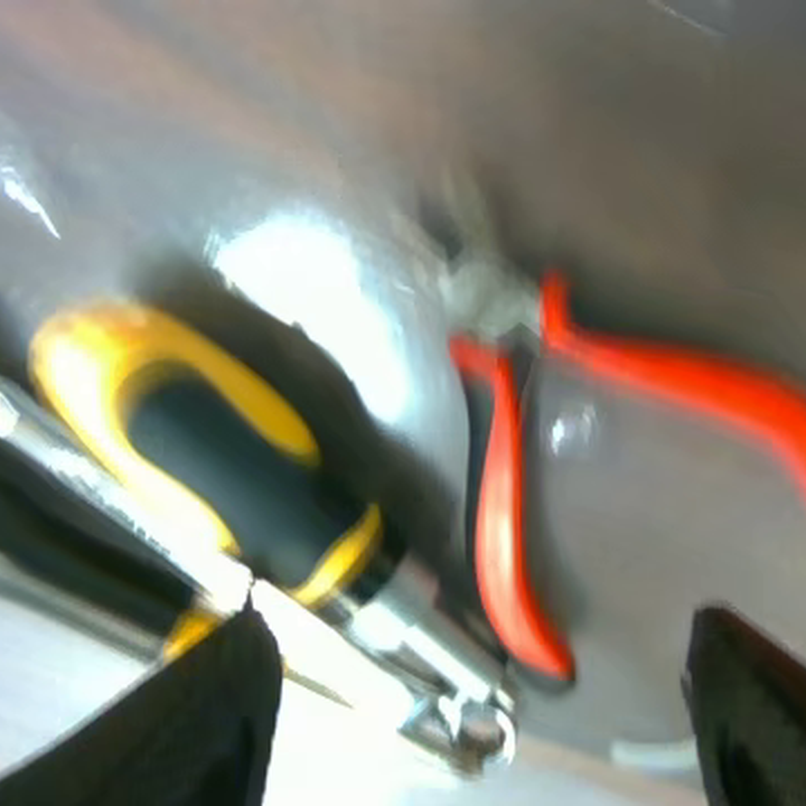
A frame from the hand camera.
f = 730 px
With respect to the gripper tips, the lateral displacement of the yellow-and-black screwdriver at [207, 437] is 0.051 m to the left.
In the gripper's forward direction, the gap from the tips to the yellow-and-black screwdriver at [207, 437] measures 0.048 m.
